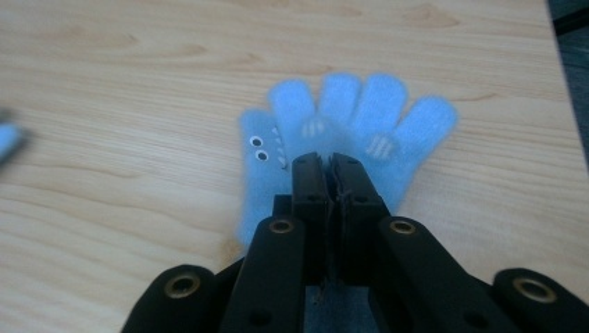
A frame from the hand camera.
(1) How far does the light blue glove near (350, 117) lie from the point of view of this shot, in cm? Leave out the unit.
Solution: 15.9
